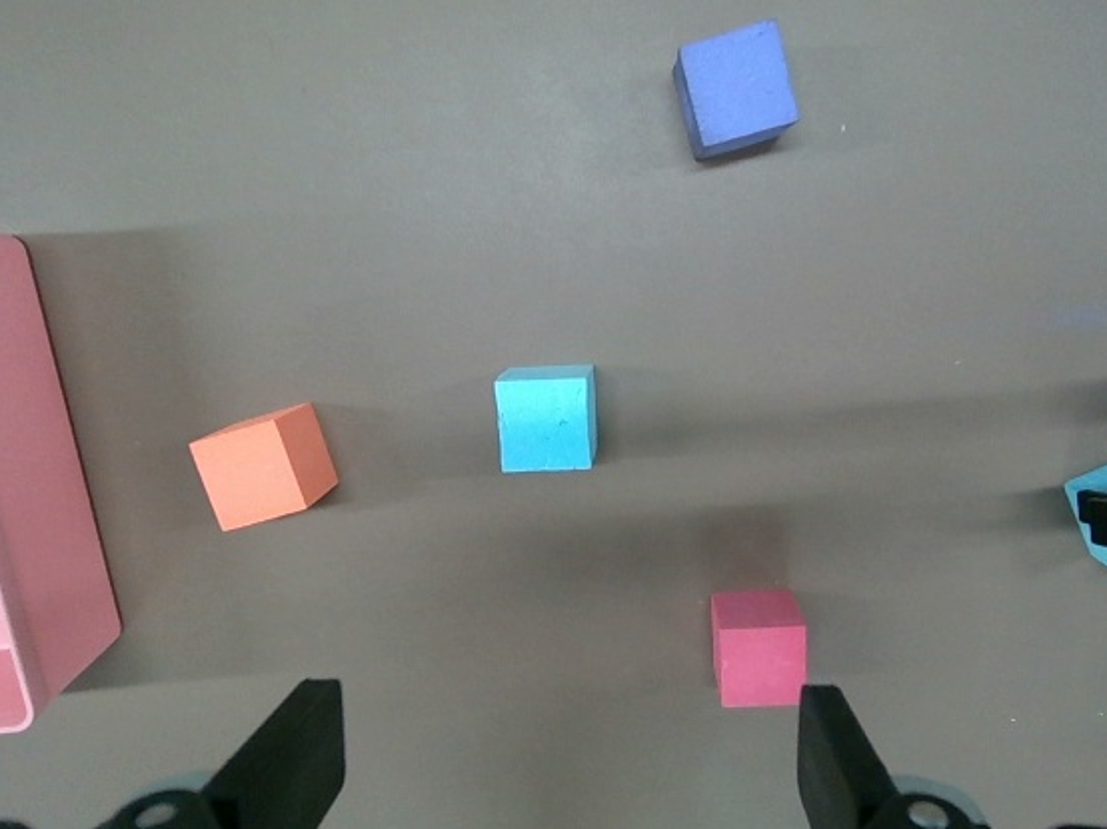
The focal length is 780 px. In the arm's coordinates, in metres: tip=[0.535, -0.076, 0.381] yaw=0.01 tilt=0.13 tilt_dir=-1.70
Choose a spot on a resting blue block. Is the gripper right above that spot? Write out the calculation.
Resting blue block: pixel (730, 74)
Where the gripper would land: (619, 375)
Gap right in the image ≈ 0.071 m
Gap up in the image ≈ 0.186 m
Image right, in the arm's axes = (cos(yaw), sin(yaw)) = (cos(0.01), sin(0.01)) = (1.000, 0.010)
Image up, in the arm's axes = (-sin(yaw), cos(yaw)) = (-0.010, 1.000)
Move = gap right × image right + gap up × image up = 0.071 × (1.000, 0.010) + 0.186 × (-0.010, 1.000) = (0.069, 0.187) m
New position = tip + move = (0.535, -0.076) + (0.069, 0.187) = (0.604, 0.111) m
Distance to move = √(0.069² + 0.187²) = 0.199 m
Lined up (within 0.02 m)? 0.199 ≥ 0.02, so no
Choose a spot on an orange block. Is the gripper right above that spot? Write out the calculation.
Orange block: pixel (264, 468)
Where the gripper would land: (619, 375)
Gap right in the image ≈ -0.227 m
Gap up in the image ≈ -0.045 m
Image right, in the arm's axes = (cos(yaw), sin(yaw)) = (cos(0.01), sin(0.01)) = (1.000, 0.010)
Image up, in the arm's axes = (-sin(yaw), cos(yaw)) = (-0.010, 1.000)
Move = gap right × image right + gap up × image up = -0.227 × (1.000, 0.010) + (-0.045) × (-0.010, 1.000) = (-0.227, -0.047) m
New position = tip + move = (0.535, -0.076) + (-0.227, -0.047) = (0.308, -0.123) m
Distance to move = √((-0.227)² + (-0.047)²) = 0.232 m
Lined up (within 0.02 m)? 0.232 ≥ 0.02, so no
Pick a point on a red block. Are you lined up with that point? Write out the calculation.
Red block: pixel (758, 628)
Where the gripper would land: (619, 375)
Gap right in the image ≈ 0.090 m
Gap up in the image ≈ -0.164 m
Image right, in the arm's axes = (cos(yaw), sin(yaw)) = (cos(0.01), sin(0.01)) = (1.000, 0.010)
Image up, in the arm's axes = (-sin(yaw), cos(yaw)) = (-0.010, 1.000)
Move = gap right × image right + gap up × image up = 0.090 × (1.000, 0.010) + (-0.164) × (-0.010, 1.000) = (0.092, -0.163) m
New position = tip + move = (0.535, -0.076) + (0.092, -0.163) = (0.627, -0.239) m
Distance to move = √(0.092² + (-0.163)²) = 0.187 m
Lined up (within 0.02 m)? 0.187 ≥ 0.02, so no
